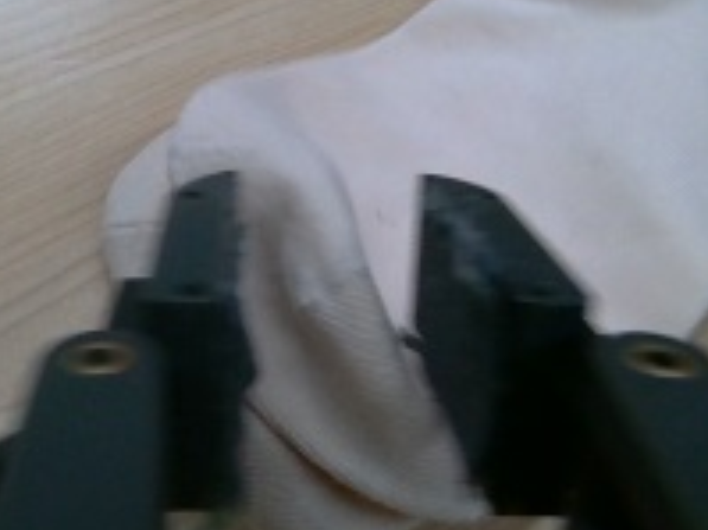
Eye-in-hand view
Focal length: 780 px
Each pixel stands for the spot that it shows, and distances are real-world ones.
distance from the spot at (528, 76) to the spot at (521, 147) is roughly 0.8 inches
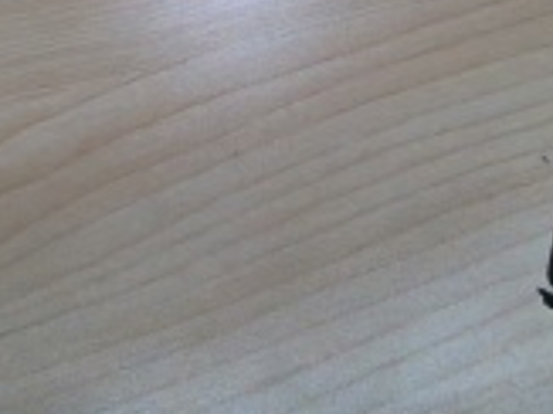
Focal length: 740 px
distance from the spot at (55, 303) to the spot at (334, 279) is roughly 1.9 inches
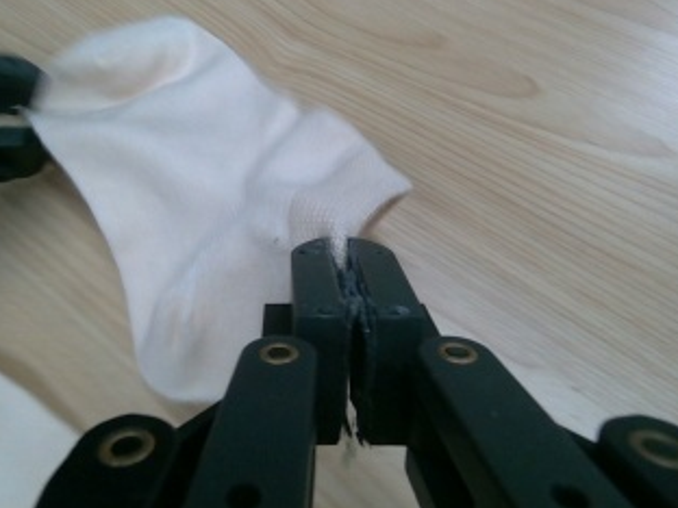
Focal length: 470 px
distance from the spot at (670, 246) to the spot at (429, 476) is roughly 5.3 inches
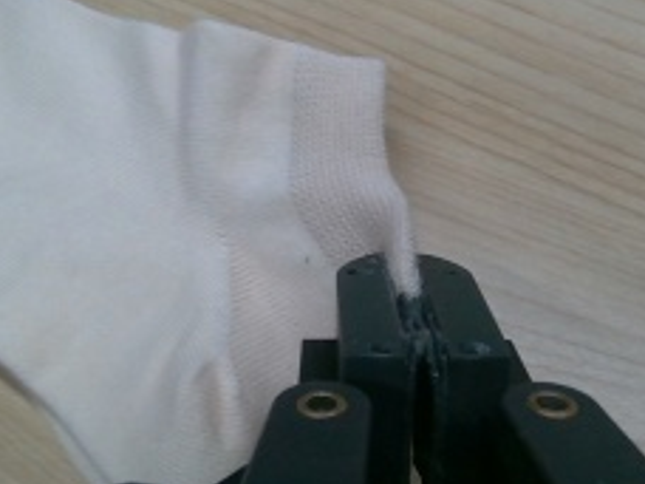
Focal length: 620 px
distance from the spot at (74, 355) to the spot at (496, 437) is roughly 2.7 inches
